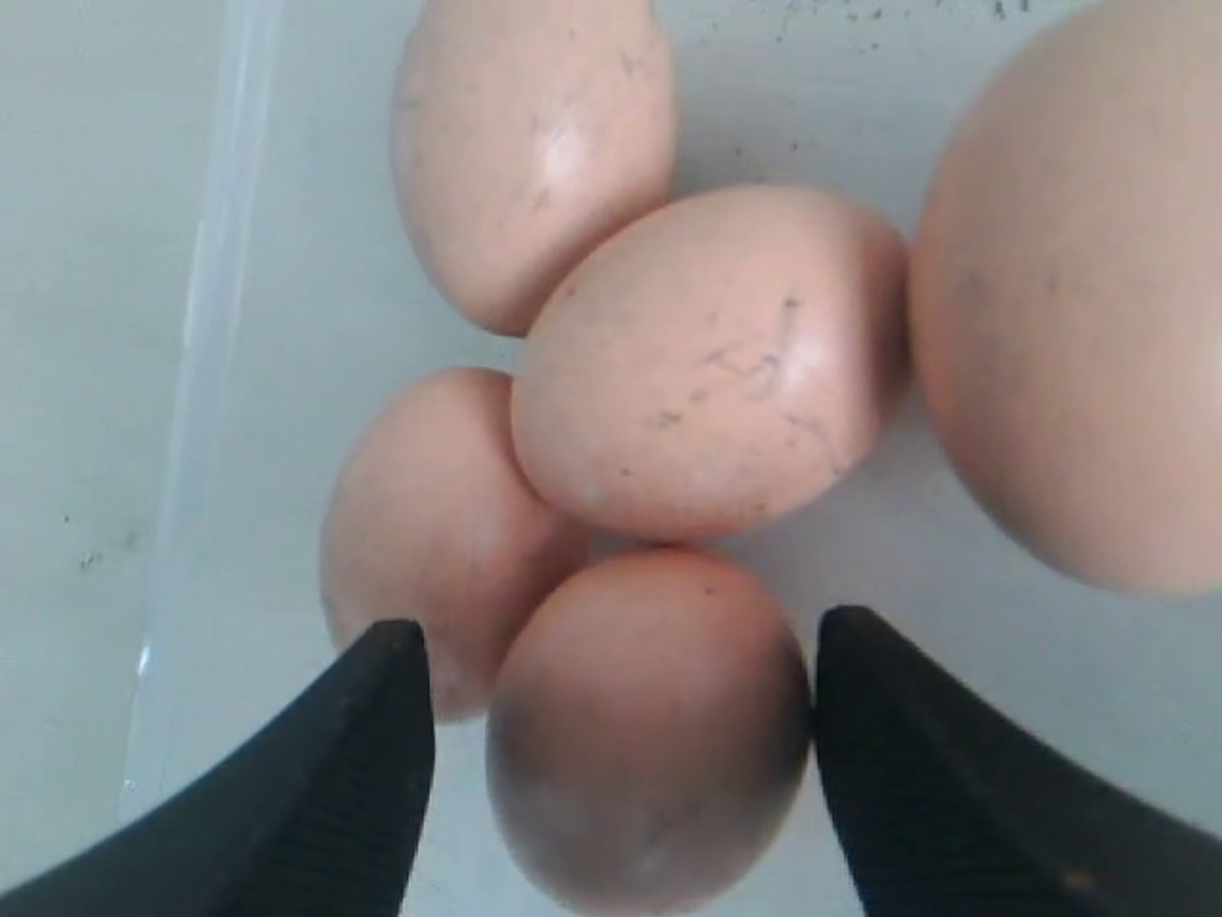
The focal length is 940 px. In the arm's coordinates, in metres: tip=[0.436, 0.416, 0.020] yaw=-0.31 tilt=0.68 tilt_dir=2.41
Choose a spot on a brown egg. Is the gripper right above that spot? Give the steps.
Brown egg: pixel (652, 734)
Going straight down, the gripper lands at: (620, 688)
Error right in the image ~ 0.011 m
Error up in the image ~ 0.000 m
Image right, in the arm's axes = (cos(yaw), sin(yaw)) = (cos(-0.31), sin(-0.31)) = (0.952, -0.305)
Image up, in the arm's axes = (-sin(yaw), cos(yaw)) = (0.305, 0.952)
Move = error right * image right + error up * image up = 0.011 * (0.952, -0.305) + 0.000 * (0.305, 0.952) = (0.010, -0.003) m
Goal = tip + move = (0.436, 0.416) + (0.010, -0.003) = (0.446, 0.413) m
Length of the move = sqrt(0.010**2 + (-0.003)**2) = 0.010 m
Lined up (within 0.02 m)? 0.010 < 0.02, so yes
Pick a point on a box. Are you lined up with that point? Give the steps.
Box: pixel (316, 314)
Going straight down, the gripper lands at: (620, 688)
Error right in the image ~ -0.117 m
Error up in the image ~ 0.048 m
Image right, in the arm's axes = (cos(yaw), sin(yaw)) = (cos(-0.31), sin(-0.31)) = (0.952, -0.305)
Image up, in the arm's axes = (-sin(yaw), cos(yaw)) = (0.305, 0.952)
Move = error right * image right + error up * image up = -0.117 * (0.952, -0.305) + 0.048 * (0.305, 0.952) = (-0.097, 0.081) m
Goal = tip + move = (0.436, 0.416) + (-0.097, 0.081) = (0.339, 0.497) m
Length of the move = sqrt((-0.097)**2 + 0.081**2) = 0.126 m
Lined up (within 0.02 m)? 0.126 >= 0.02, so no
